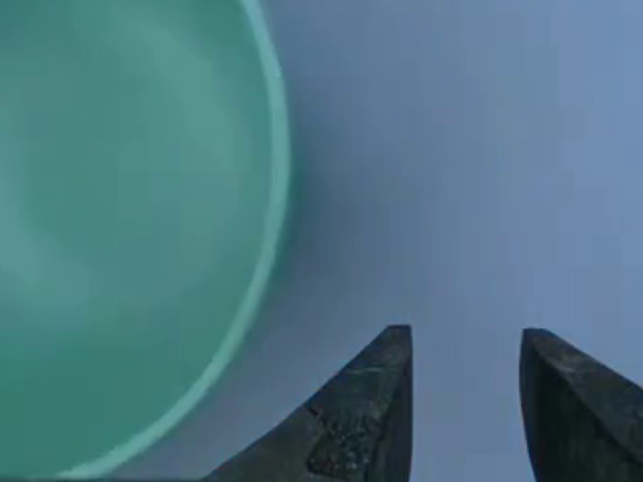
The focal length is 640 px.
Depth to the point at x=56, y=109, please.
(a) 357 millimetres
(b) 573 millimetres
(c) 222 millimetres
c
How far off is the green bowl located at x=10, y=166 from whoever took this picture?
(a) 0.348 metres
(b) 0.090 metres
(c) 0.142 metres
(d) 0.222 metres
d
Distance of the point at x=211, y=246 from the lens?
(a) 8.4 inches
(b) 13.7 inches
a
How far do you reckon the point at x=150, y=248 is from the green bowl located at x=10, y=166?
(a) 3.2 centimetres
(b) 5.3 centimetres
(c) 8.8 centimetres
b
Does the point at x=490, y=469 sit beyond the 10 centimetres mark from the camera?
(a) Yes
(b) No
a
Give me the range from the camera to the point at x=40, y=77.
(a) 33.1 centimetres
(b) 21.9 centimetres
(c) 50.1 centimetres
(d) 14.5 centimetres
b
